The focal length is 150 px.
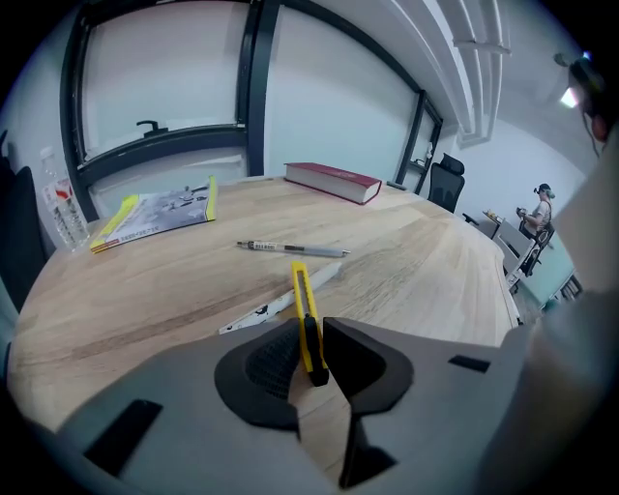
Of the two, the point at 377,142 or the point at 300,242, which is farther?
the point at 377,142

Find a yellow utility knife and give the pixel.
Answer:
(304,307)

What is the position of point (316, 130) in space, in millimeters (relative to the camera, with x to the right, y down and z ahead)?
(43, -752, 792)

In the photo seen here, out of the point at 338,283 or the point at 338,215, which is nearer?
the point at 338,283

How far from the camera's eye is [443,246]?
0.249 meters

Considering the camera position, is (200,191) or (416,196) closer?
(200,191)

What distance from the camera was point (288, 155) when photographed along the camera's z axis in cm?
80.4

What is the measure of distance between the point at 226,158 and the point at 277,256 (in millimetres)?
766

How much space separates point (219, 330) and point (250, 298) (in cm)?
3.9

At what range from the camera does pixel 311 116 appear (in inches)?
28.43

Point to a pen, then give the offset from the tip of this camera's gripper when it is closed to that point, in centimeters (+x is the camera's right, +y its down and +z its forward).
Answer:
(289,249), offset (-3.3, -4.9, 7.0)

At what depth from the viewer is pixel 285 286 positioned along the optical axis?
14.1 centimetres

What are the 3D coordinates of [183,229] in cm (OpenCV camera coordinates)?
(-20.4, -2.7, 19.1)

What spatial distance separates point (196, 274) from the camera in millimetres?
135

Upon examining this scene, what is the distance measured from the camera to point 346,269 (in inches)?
6.66

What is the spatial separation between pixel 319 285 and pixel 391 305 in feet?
0.256

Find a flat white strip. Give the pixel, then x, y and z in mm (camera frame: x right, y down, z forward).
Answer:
(275,305), at (-30, 51, 118)

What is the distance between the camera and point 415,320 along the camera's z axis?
0.394 ft

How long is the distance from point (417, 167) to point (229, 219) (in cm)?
266.6

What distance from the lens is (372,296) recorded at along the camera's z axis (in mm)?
142
